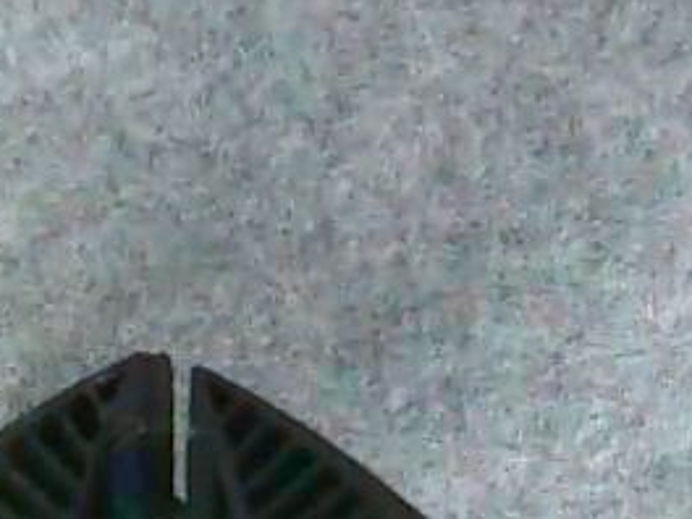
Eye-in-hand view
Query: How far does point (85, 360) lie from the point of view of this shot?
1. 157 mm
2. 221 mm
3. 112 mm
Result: 2
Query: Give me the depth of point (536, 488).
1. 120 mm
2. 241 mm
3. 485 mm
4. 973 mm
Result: 2
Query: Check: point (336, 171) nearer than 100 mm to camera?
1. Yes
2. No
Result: 2
